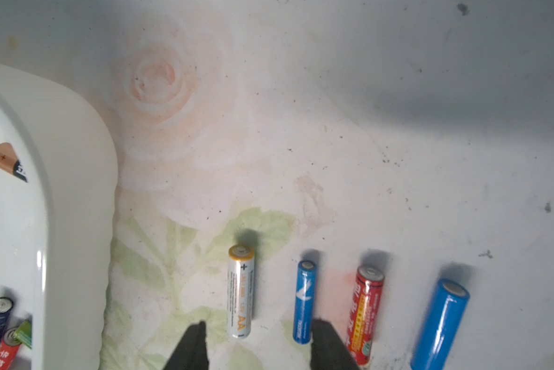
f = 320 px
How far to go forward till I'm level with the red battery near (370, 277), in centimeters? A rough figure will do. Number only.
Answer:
6
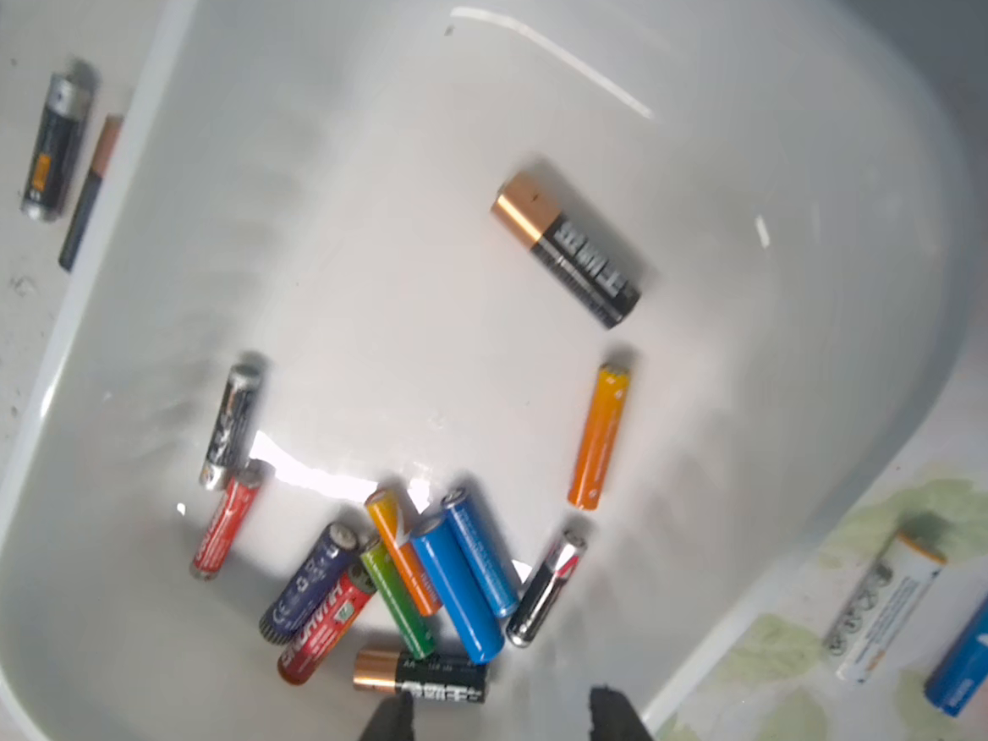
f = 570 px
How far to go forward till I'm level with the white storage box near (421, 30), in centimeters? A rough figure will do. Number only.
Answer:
13
